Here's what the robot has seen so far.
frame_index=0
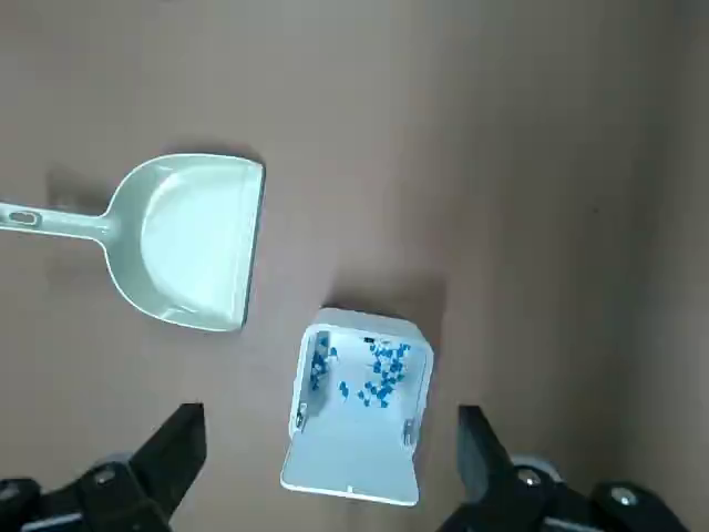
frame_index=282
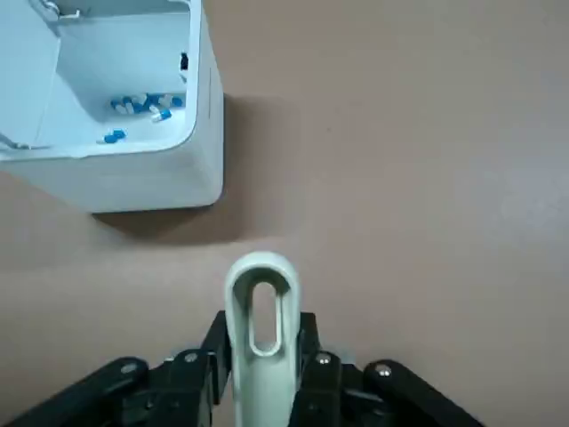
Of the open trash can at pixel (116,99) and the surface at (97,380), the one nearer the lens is the surface at (97,380).
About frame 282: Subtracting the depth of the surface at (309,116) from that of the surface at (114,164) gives -0.133 m.
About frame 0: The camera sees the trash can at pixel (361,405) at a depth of 0.606 m.
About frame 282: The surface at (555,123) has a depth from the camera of 0.351 m.
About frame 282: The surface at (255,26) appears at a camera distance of 0.404 m.
